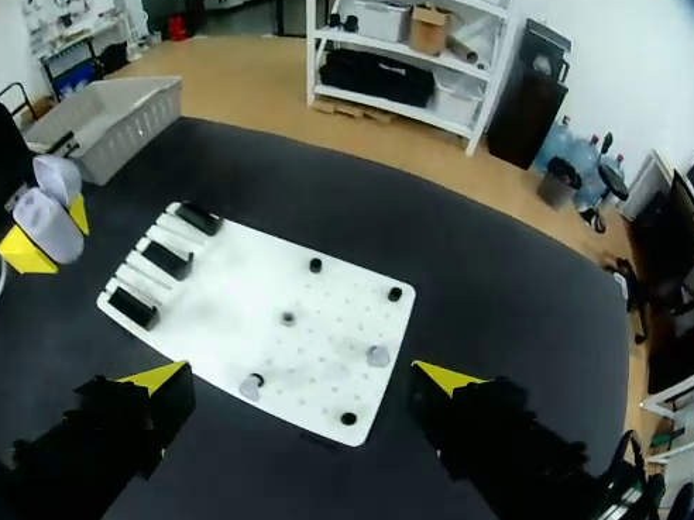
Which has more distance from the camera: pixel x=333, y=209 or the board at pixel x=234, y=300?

Pixel x=333, y=209

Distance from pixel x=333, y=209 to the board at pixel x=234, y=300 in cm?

15.4 centimetres

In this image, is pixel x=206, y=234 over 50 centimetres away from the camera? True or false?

False

